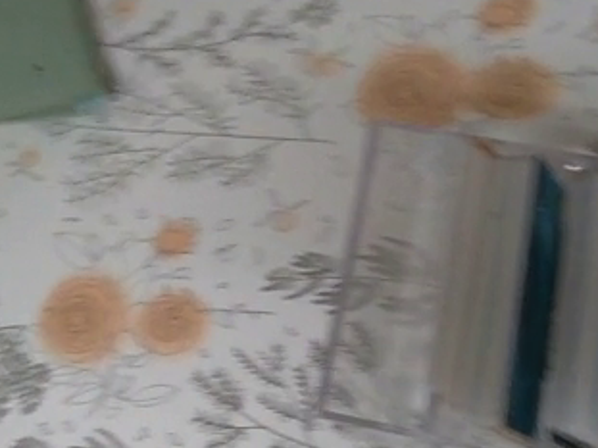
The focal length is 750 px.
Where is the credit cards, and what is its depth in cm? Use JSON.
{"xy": [545, 308], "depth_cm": 22.5}
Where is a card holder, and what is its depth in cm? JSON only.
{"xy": [6, 20], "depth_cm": 34.8}
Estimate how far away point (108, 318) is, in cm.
32.9
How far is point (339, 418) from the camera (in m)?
0.291
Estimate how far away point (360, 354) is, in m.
0.296
